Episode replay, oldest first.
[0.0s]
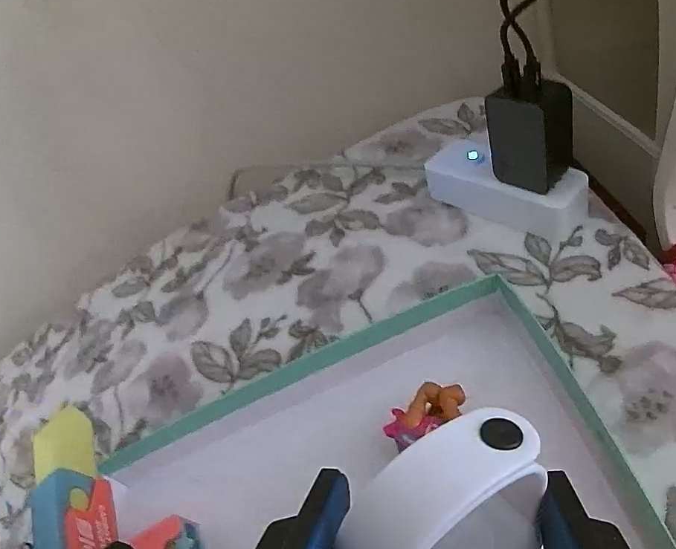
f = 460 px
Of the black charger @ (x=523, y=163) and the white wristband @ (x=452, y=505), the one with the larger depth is the black charger.
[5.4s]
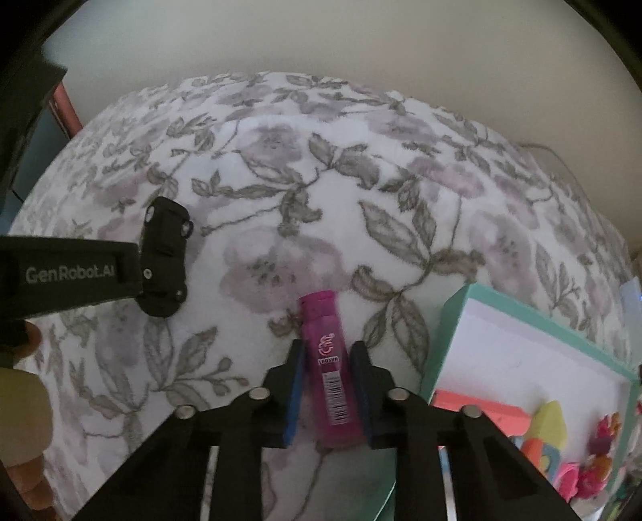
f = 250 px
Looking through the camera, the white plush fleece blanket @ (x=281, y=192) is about 16.6 centimeters away.
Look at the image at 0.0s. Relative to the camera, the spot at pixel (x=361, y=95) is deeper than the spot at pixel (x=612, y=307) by 22.9 centimeters.
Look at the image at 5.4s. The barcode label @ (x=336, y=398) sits 10.8 centimeters from the camera.
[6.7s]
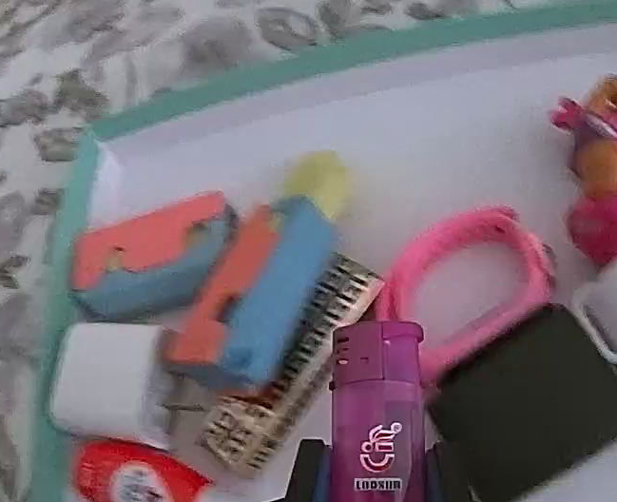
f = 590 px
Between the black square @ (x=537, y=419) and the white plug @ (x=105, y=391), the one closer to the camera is the black square.
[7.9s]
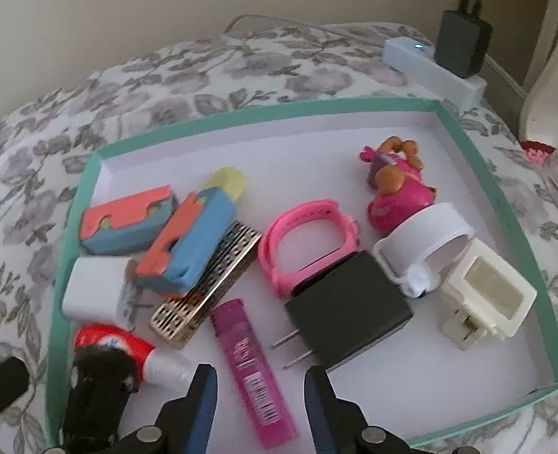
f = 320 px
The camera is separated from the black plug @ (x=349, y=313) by 14.3 centimeters.
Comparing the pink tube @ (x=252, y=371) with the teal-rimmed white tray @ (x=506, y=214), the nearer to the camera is the pink tube.
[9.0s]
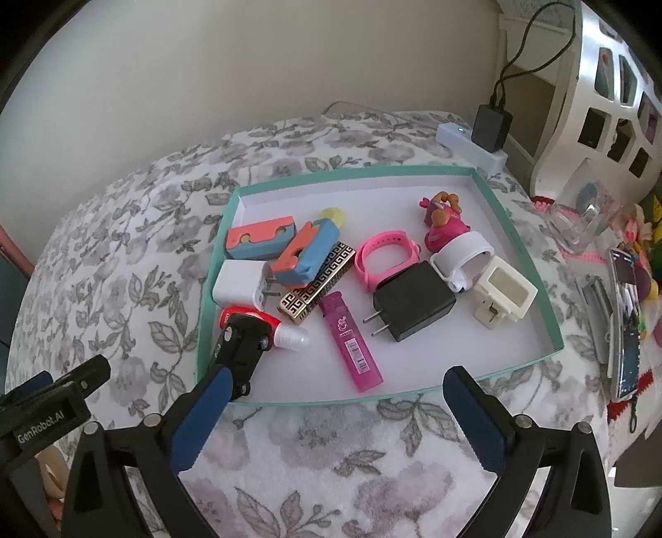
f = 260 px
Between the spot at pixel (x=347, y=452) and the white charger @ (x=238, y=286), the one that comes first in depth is the spot at pixel (x=347, y=452).
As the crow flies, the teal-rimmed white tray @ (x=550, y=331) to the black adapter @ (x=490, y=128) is 26.9 centimeters.
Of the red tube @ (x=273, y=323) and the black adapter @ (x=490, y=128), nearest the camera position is the red tube.
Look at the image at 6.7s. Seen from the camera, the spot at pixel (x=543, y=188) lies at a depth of 20.7 centimeters.
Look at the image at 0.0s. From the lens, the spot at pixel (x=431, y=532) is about 7.7 centimeters away.
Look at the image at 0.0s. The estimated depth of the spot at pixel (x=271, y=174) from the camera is 47.8 centimeters.
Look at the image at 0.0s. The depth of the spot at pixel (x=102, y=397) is 33.9 centimeters.
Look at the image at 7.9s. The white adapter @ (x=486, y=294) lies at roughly 14.6 centimeters from the camera.
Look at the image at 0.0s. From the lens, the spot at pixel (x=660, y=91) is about 25.7 centimeters away.
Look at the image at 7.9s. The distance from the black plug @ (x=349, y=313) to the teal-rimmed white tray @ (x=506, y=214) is 13.3 centimeters.
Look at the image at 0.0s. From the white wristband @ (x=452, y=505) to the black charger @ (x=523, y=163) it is 23.3 centimeters.
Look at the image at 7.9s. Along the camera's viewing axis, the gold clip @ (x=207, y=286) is 16.9 centimeters out.
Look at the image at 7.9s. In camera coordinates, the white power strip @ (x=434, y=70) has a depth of 28.2 centimeters.
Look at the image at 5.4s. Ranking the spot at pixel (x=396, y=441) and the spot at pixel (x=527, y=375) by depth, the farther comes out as the spot at pixel (x=527, y=375).
